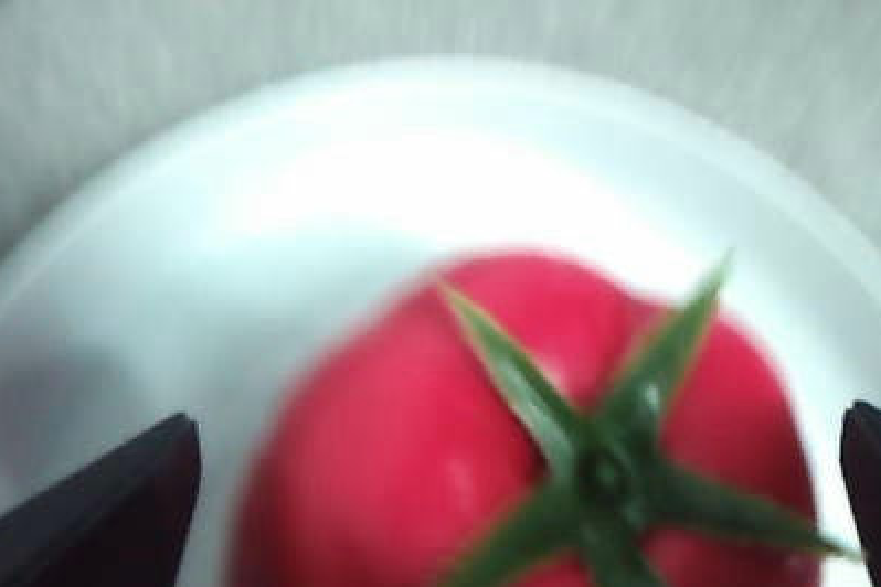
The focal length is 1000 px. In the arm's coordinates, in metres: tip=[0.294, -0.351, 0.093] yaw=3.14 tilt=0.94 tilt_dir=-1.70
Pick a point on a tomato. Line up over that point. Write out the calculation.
Tomato: at (531, 528)
Going straight down, the gripper lands at: (532, 436)
Gap right in the picture ~ -0.001 m
Gap up in the picture ~ -0.012 m
Picture right, in the arm's axes = (cos(yaw), sin(yaw)) = (cos(3.14), sin(3.14)) = (-1.000, 0.002)
Picture up, in the arm's axes = (-sin(yaw), cos(yaw)) = (-0.002, -1.000)
Move = gap right * picture right + gap up * picture up = -0.001 * (-1.000, 0.002) + (-0.012) * (-0.002, -1.000) = (0.001, 0.012) m
Target = tip + move = (0.294, -0.351) + (0.001, 0.012) = (0.295, -0.339) m
Distance to move = sqrt(0.001**2 + 0.012**2) = 0.012 m
Already lined up (within 0.02 m)? 0.012 < 0.02, so yes
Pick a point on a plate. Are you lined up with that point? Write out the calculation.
Plate: at (356, 173)
Going straight down, the gripper lands at: (532, 436)
Gap right in the picture ~ -0.026 m
Gap up in the picture ~ 0.069 m
Picture right, in the arm's axes = (cos(yaw), sin(yaw)) = (cos(3.14), sin(3.14)) = (-1.000, 0.002)
Picture up, in the arm's axes = (-sin(yaw), cos(yaw)) = (-0.002, -1.000)
Move = gap right * picture right + gap up * picture up = -0.026 * (-1.000, 0.002) + 0.069 * (-0.002, -1.000) = (0.026, -0.069) m
Target = tip + move = (0.294, -0.351) + (0.026, -0.069) = (0.320, -0.420) m
Distance to move = sqrt(0.026**2 + (-0.069)**2) = 0.074 m
Lined up (within 0.02 m)? 0.074 >= 0.02, so no
